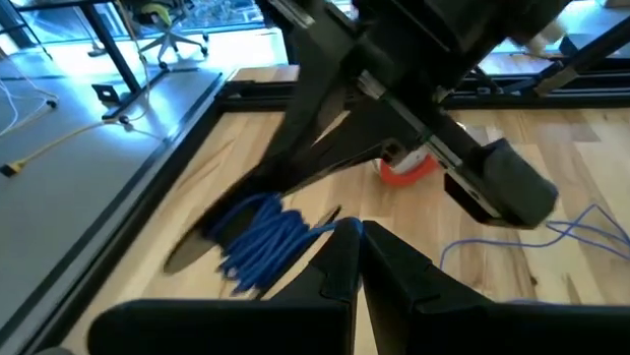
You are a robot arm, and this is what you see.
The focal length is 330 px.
Question: Tell me if the spot at pixel <456, 165> is beyond 30 centimeters from the camera.
Answer: No.

Question: Depth of the spot at pixel <115, 254> from the viewer in cm?
Answer: About 38.4 centimeters.

Question: Straight-line distance, the spot at pixel <599, 85> to the spot at pixel <615, 202> in cm?
Answer: About 22.0 centimeters.

Question: Give the depth of the spot at pixel <54, 153> relative to the camera. [cm]
Answer: About 219.9 centimeters.

Question: Which of these is closer to the viewer: the spot at pixel <599, 85> or the spot at pixel <388, 257>?
Answer: The spot at pixel <388, 257>.

Question: Which is the closer of the two, the spot at pixel <394, 144> or the spot at pixel <615, 202>?
Answer: The spot at pixel <394, 144>.

